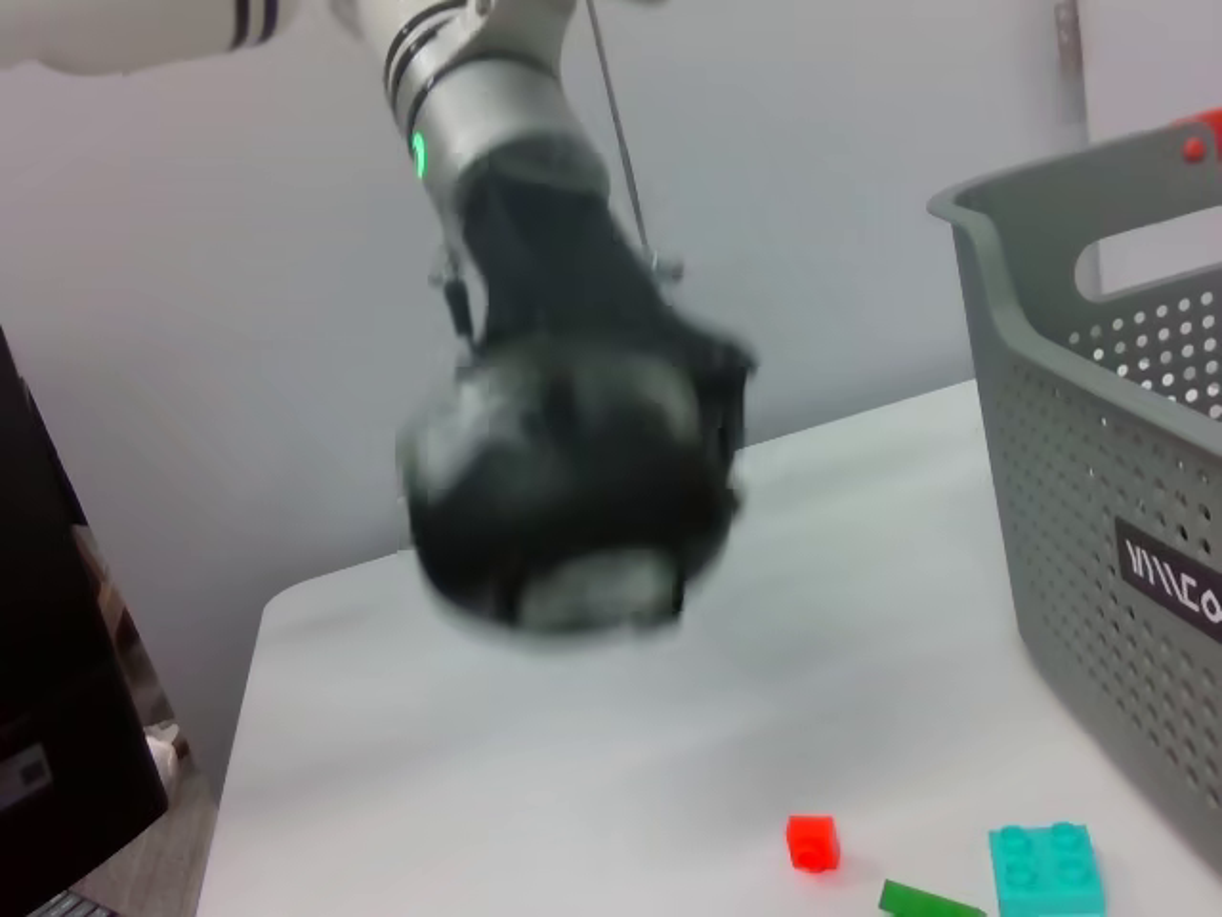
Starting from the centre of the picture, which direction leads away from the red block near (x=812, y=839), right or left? left
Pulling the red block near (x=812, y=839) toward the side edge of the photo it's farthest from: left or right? left
